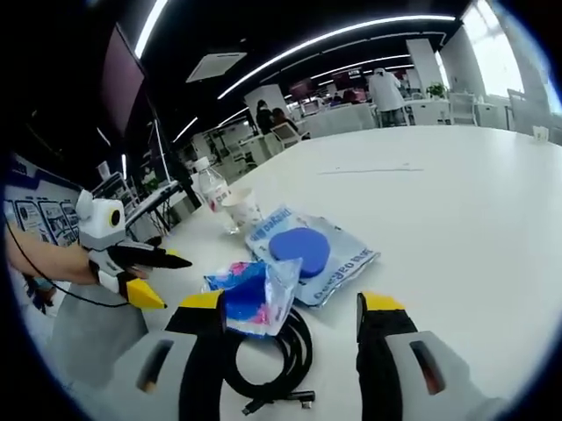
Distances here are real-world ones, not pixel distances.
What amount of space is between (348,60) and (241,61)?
2886 millimetres

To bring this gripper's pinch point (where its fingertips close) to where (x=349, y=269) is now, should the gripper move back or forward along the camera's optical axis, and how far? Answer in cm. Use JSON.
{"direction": "forward", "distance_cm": 6.1}

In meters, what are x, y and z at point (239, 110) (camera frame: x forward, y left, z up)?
(4.640, 1.457, 2.994)

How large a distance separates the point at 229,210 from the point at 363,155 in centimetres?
45.0

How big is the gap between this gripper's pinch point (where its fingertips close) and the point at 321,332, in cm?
7.4

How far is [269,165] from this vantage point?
2.846 ft

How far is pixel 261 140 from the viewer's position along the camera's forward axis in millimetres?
3986

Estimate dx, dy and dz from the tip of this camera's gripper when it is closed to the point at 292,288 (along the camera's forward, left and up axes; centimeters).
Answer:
(3.8, 0.8, -1.6)

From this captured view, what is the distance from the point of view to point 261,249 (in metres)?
0.30

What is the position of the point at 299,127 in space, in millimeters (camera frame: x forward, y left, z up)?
(3473, -210, 1735)

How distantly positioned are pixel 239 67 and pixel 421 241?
4793 millimetres

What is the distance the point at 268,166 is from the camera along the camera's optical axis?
2.819 feet

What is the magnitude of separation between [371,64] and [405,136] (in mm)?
5077

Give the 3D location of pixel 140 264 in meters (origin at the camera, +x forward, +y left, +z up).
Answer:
(0.211, 0.231, -0.080)

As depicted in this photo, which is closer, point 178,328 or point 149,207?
point 178,328

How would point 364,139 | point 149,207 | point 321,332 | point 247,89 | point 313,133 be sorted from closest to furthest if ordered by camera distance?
point 321,332
point 149,207
point 364,139
point 313,133
point 247,89

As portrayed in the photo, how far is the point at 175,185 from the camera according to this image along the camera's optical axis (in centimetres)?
56.1

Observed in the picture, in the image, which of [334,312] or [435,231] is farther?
[435,231]

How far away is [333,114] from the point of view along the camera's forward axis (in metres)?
1.05

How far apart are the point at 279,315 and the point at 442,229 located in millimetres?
240

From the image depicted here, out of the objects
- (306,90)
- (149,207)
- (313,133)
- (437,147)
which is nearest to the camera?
(437,147)

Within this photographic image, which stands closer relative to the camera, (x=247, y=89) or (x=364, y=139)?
(x=364, y=139)

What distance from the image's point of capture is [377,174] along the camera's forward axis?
0.40 meters

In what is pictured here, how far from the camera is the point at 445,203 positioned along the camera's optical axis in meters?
0.23

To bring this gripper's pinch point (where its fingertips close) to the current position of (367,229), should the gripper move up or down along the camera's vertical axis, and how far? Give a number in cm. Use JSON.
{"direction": "up", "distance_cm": 3.1}

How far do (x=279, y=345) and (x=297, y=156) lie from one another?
2.544 ft

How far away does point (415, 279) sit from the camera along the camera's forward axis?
16.1 centimetres
